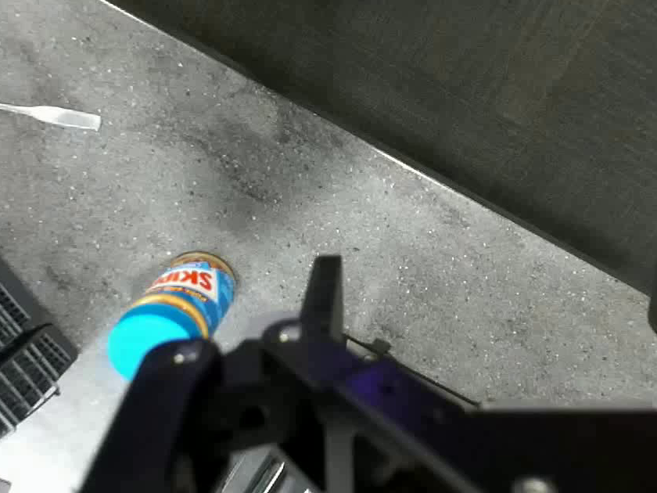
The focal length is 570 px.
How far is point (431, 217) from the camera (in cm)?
57.0
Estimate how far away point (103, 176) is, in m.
0.556
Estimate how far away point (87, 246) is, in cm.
57.6
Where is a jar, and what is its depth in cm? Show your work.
Position in the image: (196, 285)
Edge pixels: (120, 375), (225, 262)
Apparent size = √((225 - 120)² + (375 - 262)²) = 154 px
Physical size ≈ 14.7 cm
Depth = focal length × physical size / apparent size = 570 × 14.7 / 154 = 54.4 cm
